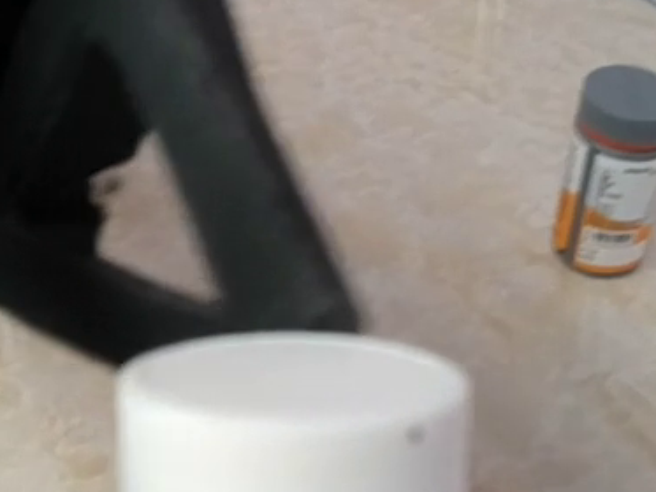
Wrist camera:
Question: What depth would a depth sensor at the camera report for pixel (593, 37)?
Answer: 684 mm

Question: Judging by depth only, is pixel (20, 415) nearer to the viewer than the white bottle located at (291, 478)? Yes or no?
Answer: no

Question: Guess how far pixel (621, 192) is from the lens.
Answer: 448 mm

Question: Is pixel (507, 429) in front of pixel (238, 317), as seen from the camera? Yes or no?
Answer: no

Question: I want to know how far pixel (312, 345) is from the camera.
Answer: 76 mm

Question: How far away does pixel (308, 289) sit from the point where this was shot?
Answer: 85 mm

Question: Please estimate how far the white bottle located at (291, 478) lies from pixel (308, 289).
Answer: 30 mm

